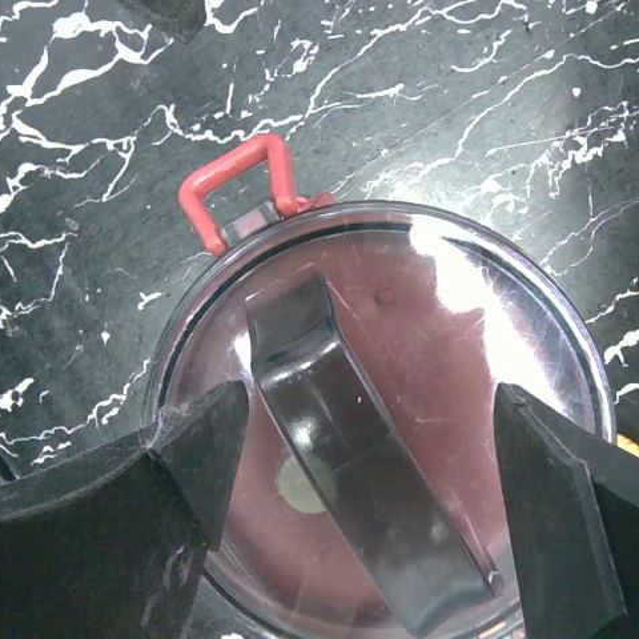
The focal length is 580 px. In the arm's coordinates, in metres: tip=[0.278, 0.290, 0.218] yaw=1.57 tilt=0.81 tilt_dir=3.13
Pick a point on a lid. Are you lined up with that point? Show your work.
Lid: pixel (373, 309)
Going straight down, the gripper lands at: (366, 393)
Offset right in the picture ≈ 0.002 m
Offset up in the picture ≈ 0.021 m
Picture right, in the arm's axes = (cos(yaw), sin(yaw)) = (cos(1.57), sin(1.57)) = (0.001, 1.000)
Picture up, in the arm's axes = (-sin(yaw), cos(yaw)) = (-1.000, 0.001)
Move = offset right * picture right + offset up * picture up = 0.002 * (0.001, 1.000) + 0.021 * (-1.000, 0.001) = (-0.021, 0.002) m
Target = tip + move = (0.278, 0.290) + (-0.021, 0.002) = (0.257, 0.292) m
Distance to move = sqrt((-0.021)^2 + 0.002^2) = 0.021 m
Lined up (within 0.02 m)? 0.021 >= 0.02, so no
